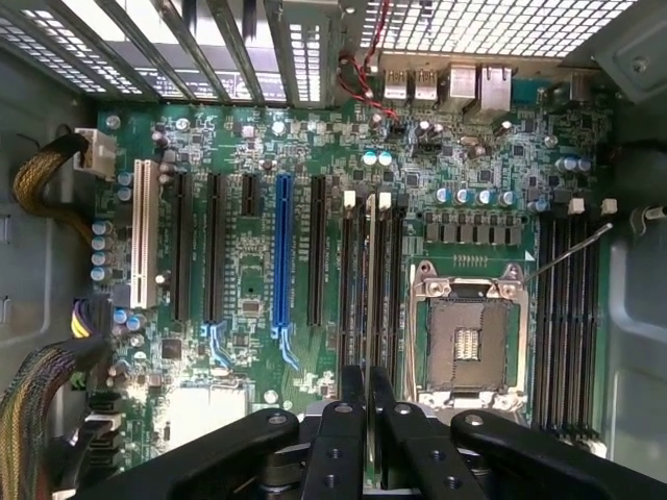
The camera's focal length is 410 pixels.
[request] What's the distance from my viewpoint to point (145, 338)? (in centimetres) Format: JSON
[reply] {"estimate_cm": 25.0}
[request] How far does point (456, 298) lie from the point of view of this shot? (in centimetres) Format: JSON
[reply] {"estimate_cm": 25.3}
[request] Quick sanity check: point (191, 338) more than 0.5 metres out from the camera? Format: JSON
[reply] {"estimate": false}
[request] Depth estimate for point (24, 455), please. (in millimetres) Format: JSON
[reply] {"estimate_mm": 169}
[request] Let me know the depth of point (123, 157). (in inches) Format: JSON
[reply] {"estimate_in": 9.7}
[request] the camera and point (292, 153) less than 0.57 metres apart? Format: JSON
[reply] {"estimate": true}
